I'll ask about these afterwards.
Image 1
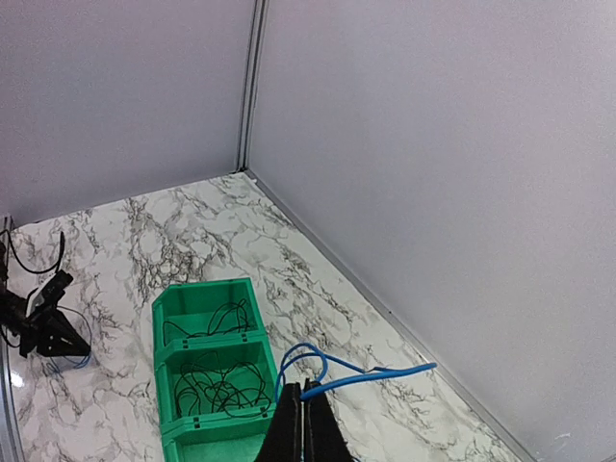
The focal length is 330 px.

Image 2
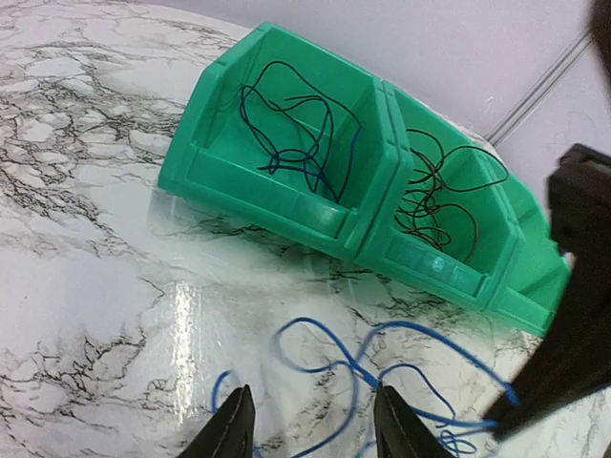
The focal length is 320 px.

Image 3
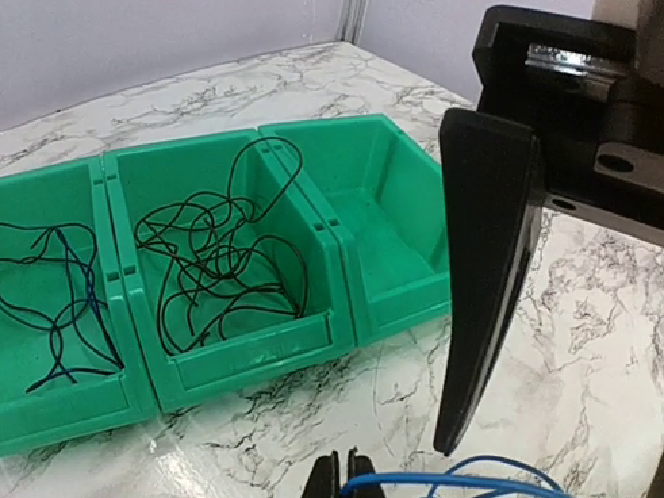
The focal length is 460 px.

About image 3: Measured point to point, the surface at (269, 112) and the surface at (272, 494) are 16.9 inches apart.
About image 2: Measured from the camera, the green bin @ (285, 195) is 6.8 inches away.
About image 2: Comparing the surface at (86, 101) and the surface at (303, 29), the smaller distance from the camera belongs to the surface at (86, 101).
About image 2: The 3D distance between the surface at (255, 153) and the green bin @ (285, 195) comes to 3.5 inches.
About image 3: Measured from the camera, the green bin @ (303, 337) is 10.2 inches away.
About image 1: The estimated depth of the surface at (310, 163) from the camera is 30.4 inches.
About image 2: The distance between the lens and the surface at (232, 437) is 2.7 inches.
